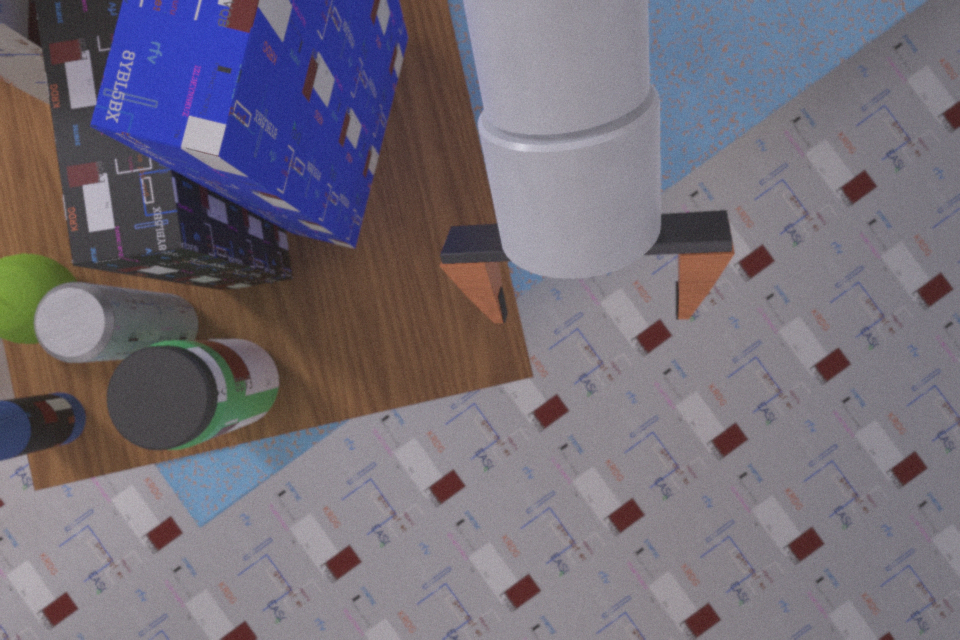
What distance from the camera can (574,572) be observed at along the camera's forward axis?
142.9cm

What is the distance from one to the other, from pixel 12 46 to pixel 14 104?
21.3 centimetres

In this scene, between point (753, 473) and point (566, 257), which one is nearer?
point (566, 257)

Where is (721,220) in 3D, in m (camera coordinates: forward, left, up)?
(0.274, -0.103, 0.042)

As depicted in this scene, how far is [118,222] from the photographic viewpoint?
35.1cm

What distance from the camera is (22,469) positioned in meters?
1.437

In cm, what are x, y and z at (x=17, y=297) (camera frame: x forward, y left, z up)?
(48.9, 35.2, 1.7)

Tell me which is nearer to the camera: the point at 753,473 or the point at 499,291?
the point at 499,291

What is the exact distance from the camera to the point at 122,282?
1.819ft

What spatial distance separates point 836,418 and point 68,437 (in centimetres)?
145.7

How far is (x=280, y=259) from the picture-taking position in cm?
52.6

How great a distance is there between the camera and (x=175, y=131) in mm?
267

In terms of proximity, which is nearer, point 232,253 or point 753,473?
point 232,253

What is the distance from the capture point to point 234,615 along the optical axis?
1429 millimetres

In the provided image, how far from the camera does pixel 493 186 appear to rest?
258mm

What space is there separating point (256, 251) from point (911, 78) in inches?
62.29

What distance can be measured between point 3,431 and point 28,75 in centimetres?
25.0
